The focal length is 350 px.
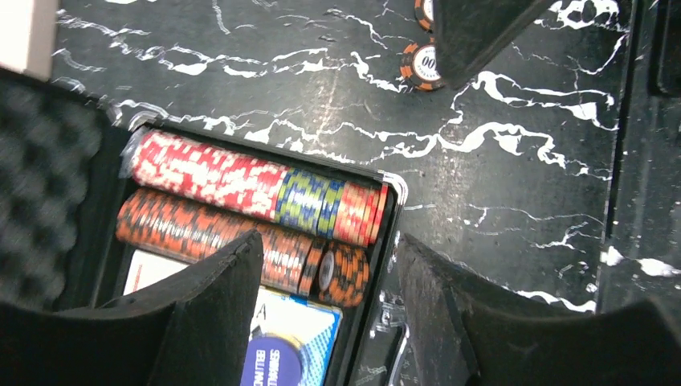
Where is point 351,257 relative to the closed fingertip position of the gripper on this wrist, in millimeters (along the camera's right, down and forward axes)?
(14, 24, 87)

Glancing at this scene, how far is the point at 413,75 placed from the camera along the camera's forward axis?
0.266 metres

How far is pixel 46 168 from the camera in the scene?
22.0 cm

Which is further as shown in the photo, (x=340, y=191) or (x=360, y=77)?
(x=360, y=77)

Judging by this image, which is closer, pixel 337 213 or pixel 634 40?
pixel 337 213

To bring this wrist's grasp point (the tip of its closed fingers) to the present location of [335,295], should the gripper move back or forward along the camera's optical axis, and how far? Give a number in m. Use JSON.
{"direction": "forward", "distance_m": 0.083}

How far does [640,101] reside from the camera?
263mm

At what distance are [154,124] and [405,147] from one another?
18.7 cm

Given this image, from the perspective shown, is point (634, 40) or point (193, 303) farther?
point (634, 40)

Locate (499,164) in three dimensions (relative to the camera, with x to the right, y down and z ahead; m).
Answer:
(0.128, -0.025, 0.268)

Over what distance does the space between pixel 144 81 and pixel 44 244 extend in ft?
0.472

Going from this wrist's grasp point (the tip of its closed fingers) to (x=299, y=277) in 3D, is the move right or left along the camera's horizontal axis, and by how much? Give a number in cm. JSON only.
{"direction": "left", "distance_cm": 2.1}

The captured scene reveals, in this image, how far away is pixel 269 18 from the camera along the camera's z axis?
0.280m

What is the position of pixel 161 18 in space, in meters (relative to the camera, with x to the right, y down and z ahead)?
(-0.144, -0.148, 0.286)

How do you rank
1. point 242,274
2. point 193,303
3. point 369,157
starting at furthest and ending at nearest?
1. point 369,157
2. point 242,274
3. point 193,303

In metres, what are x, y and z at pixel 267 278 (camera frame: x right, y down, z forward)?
(-0.046, 0.056, 0.235)

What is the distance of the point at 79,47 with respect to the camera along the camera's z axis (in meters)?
0.290

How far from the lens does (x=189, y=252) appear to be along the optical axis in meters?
0.237

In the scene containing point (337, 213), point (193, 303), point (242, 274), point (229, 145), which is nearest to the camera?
point (193, 303)

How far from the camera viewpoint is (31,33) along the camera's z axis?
0.917 feet

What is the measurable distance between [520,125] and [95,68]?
0.350 m

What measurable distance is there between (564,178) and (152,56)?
0.344m

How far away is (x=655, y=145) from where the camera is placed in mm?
262

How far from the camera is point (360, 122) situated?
0.275 meters

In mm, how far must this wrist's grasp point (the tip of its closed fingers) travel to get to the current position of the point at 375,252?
89

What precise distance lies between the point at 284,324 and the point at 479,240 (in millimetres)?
160

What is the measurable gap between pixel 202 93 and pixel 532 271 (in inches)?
11.69
